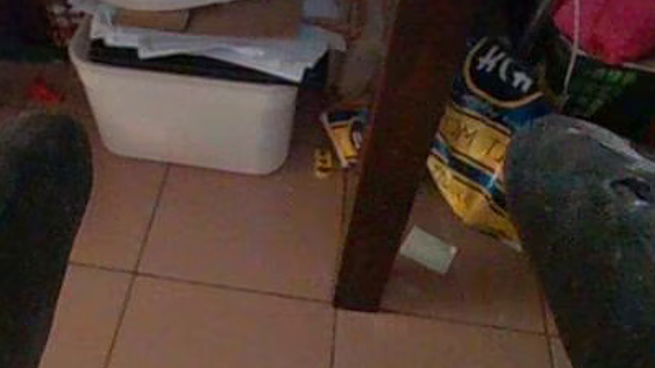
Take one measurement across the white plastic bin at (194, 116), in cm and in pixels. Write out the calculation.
True size ~ 29.4 cm
Endpoints: (82, 82), (288, 145)
Apparent size = sqrt((288 - 82)**2 + (145 - 82)**2) = 215 px
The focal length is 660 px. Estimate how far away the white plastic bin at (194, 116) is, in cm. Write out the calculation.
Distance = focal length * true size / apparent size = 660 * 29.4 / 215 = 90.3 cm
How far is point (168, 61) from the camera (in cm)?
84.3
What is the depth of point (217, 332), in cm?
83.5
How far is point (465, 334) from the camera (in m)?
0.843
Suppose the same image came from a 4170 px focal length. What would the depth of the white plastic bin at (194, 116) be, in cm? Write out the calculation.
Distance = focal length * true size / apparent size = 4170 * 29.4 / 215 = 570.2 cm
